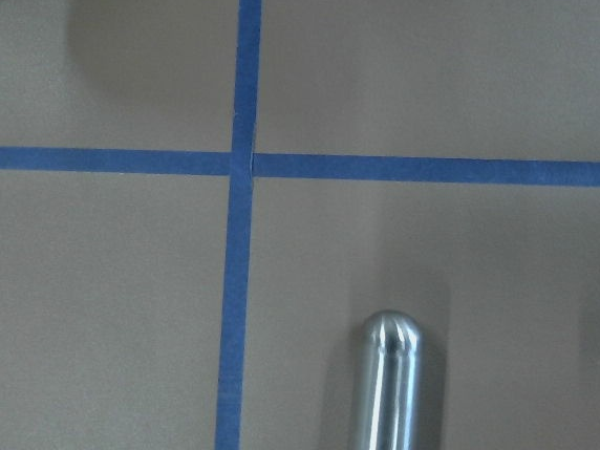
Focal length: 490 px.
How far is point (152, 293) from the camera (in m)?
0.200
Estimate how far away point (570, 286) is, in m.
0.188
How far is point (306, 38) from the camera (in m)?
0.203
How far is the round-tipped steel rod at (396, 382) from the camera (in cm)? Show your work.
Real size ~ 2.2 cm
Edge pixels: (359, 378), (420, 385)
Size in the image = sqrt((420 - 359)**2 + (385 - 378)**2) = 61 px
Depth = focal length * real size / size in the image = 490 * 2.2 / 61 = 17.7 cm
